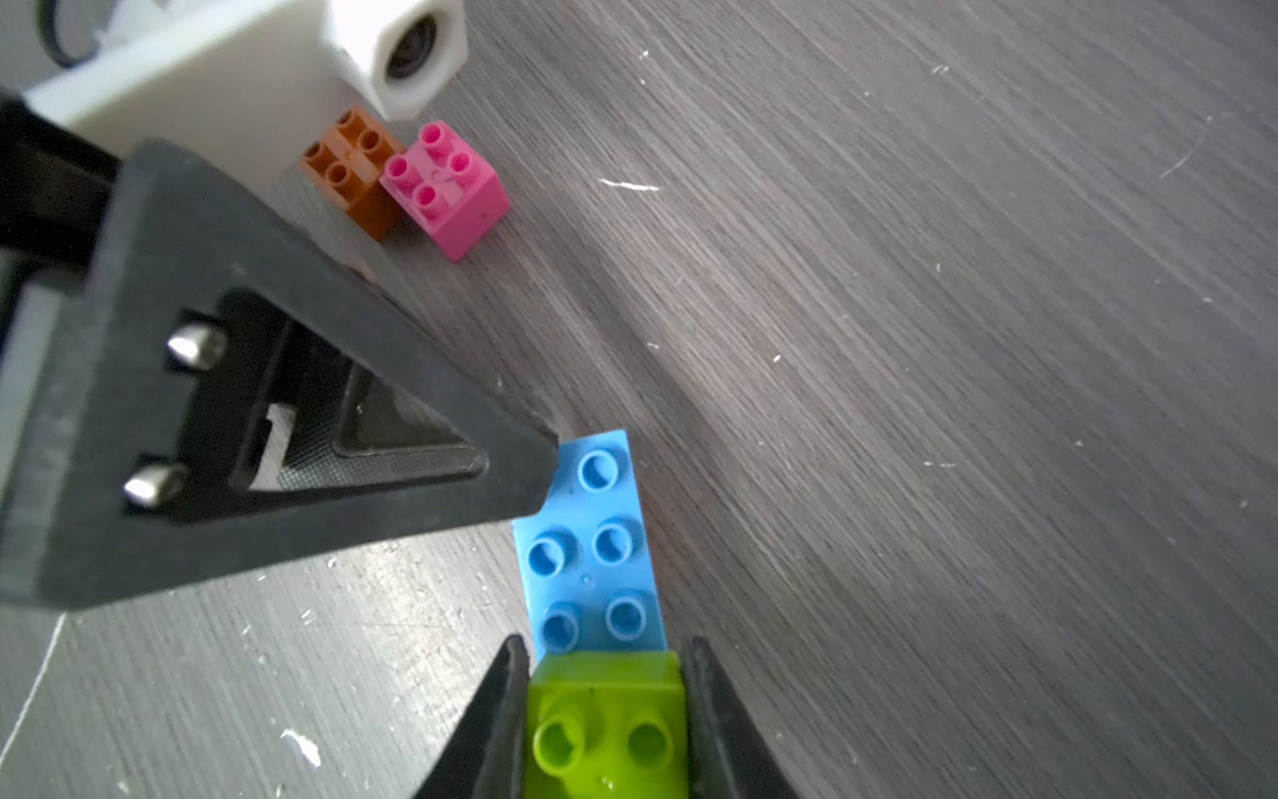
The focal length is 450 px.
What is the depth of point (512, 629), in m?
0.145
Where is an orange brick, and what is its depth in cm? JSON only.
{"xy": [343, 162], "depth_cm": 15.9}
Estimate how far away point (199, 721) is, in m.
0.150
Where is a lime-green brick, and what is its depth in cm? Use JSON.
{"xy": [606, 739], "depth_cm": 8.1}
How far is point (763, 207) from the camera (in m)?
0.164
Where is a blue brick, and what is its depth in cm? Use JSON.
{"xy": [583, 542], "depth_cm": 10.8}
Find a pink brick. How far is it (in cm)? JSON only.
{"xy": [436, 178], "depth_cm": 15.6}
